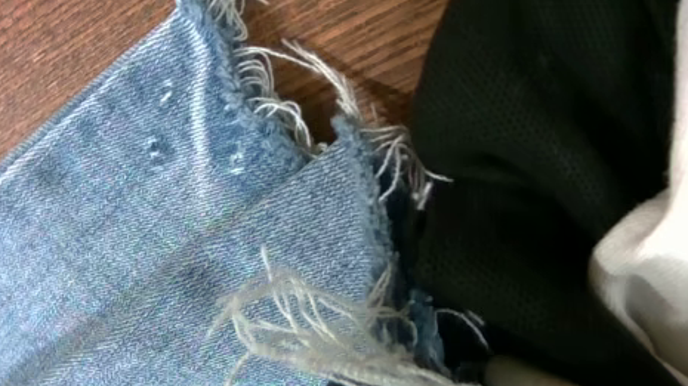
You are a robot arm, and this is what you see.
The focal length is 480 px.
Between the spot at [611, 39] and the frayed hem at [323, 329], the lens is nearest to the spot at [611, 39].
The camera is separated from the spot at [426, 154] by 8.4 cm.
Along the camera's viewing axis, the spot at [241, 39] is 9.7 cm out.
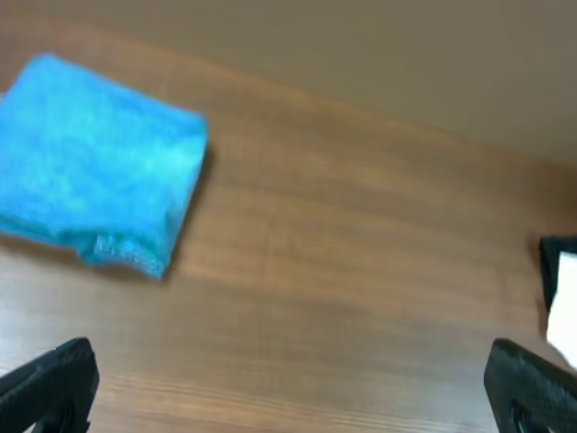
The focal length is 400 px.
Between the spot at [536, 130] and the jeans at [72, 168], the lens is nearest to the jeans at [72, 168].
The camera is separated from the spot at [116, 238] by 40.9 cm.
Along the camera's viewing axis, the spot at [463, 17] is 56.6 cm out.
